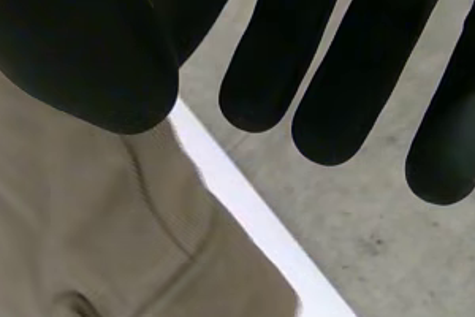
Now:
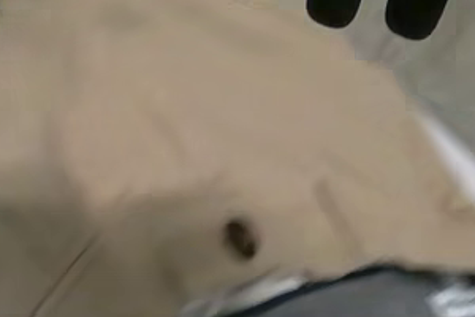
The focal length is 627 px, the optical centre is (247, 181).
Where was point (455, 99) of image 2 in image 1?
[283, 185]
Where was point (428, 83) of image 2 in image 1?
[264, 169]
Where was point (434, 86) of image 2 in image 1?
[268, 172]
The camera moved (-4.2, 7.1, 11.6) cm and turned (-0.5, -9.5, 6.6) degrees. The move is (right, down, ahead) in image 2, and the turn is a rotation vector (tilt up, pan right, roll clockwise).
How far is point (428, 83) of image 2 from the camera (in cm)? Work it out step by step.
Match in image 1: (264, 169)
Lens distortion: small
Corrected for the turn = (264, 169) rotated by (0.5, 9.5, -6.6) degrees = (367, 155)
Shift in y = 155 - 83 = 72 px
Pixels from centre = 155 - 181 = -26 px
Depth = (focal length * move down - pixels from centre * move ahead) / shift = (627 * 7.1 - (-26) * 11.6) / 72 = (4451.7 - (-301.6)) / 72 = 4753.3 / 72 = 66.0 cm
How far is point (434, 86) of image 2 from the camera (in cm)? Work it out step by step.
Match in image 1: (268, 172)
Lens distortion: small
Corrected for the turn = (268, 172) rotated by (0.5, 9.5, -6.6) degrees = (372, 158)
Shift in y = 158 - 86 = 72 px
Pixels from centre = 158 - 181 = -23 px
Depth = (focal length * move down - pixels from centre * move ahead) / shift = (627 * 7.1 - (-23) * 11.6) / 72 = (4451.7 - (-266.8)) / 72 = 4718.5 / 72 = 65.5 cm
